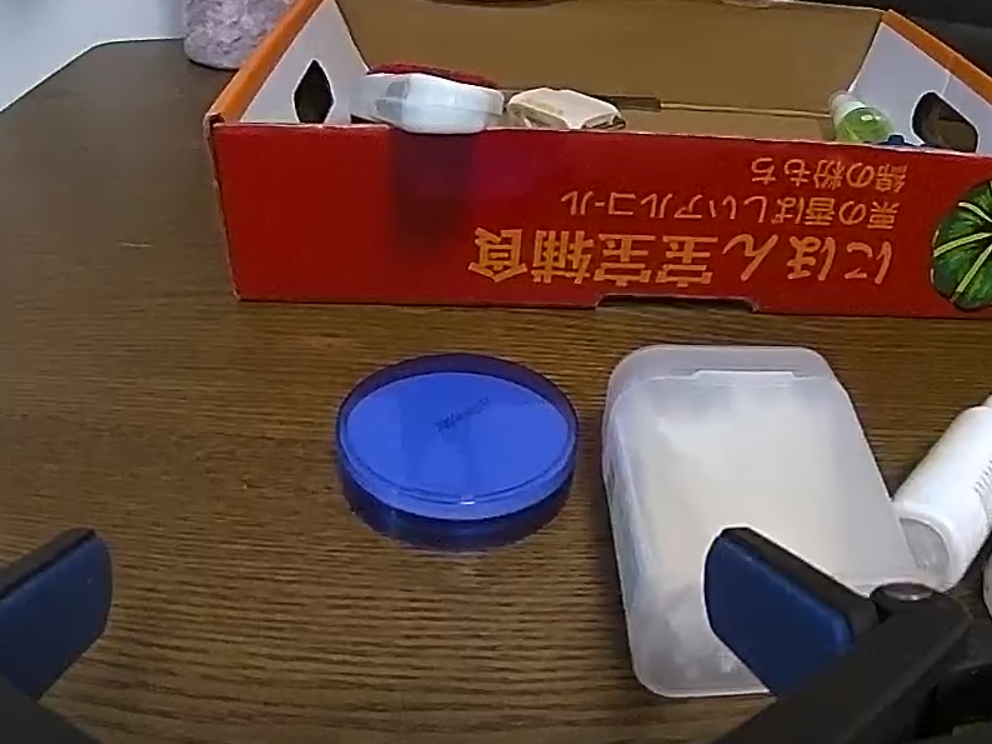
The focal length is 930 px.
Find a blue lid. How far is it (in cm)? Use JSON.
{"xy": [452, 445], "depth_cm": 25.4}
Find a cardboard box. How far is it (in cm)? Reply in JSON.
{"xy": [724, 191], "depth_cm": 30.4}
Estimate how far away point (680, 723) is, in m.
0.189
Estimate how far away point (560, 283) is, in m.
0.331
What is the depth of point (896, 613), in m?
0.092
